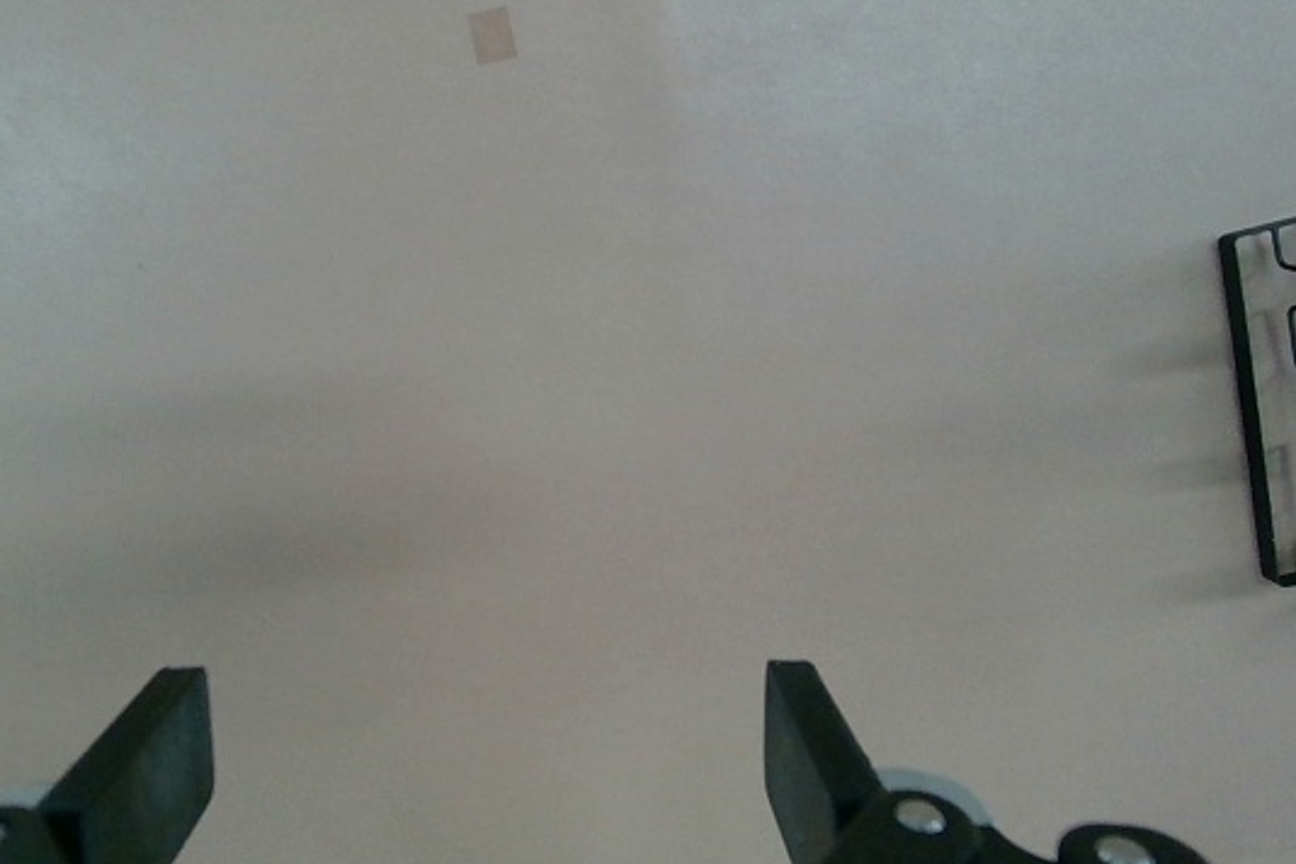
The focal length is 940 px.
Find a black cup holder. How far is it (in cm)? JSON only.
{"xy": [1272, 401], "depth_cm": 57.4}
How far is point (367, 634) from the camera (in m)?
0.596
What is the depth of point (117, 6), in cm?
54.6
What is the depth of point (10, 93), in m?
0.552
